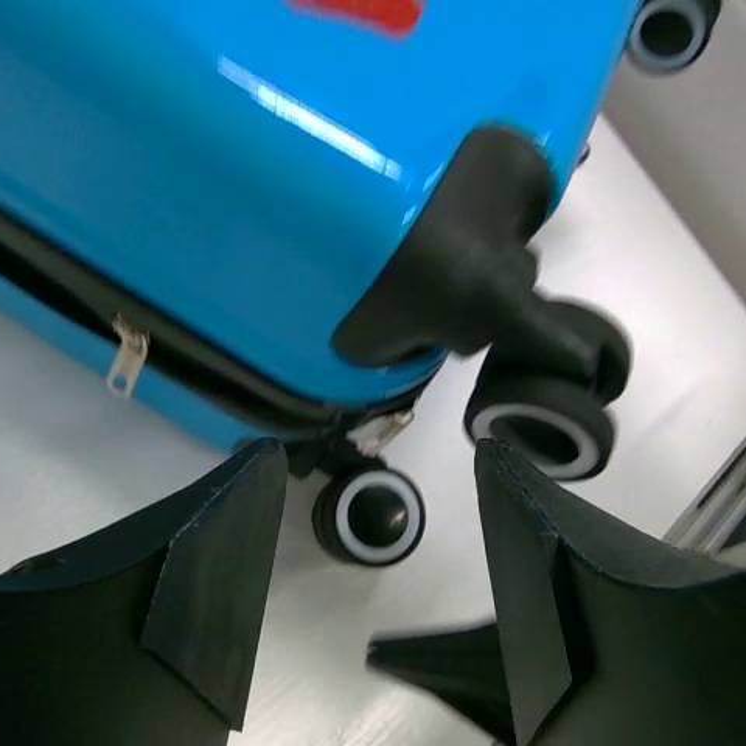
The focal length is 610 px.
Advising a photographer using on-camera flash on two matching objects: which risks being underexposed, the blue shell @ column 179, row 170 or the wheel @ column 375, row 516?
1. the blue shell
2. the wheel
2. the wheel
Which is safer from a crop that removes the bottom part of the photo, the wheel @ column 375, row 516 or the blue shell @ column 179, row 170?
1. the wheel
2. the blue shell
2. the blue shell
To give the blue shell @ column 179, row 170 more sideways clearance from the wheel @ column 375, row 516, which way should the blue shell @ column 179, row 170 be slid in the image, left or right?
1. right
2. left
2. left
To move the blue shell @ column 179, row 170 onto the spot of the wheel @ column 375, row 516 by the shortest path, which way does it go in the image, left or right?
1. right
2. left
1. right
